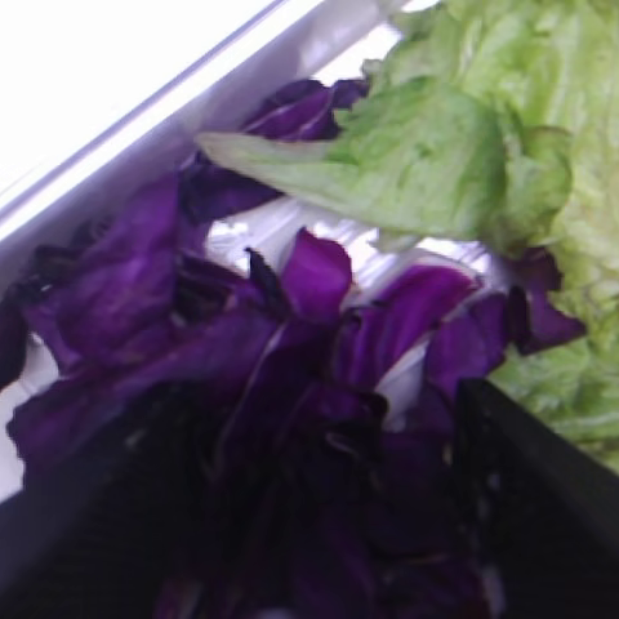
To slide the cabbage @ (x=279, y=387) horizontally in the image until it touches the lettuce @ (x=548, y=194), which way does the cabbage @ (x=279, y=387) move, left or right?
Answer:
right
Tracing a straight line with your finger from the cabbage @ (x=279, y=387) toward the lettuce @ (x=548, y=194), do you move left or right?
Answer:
right
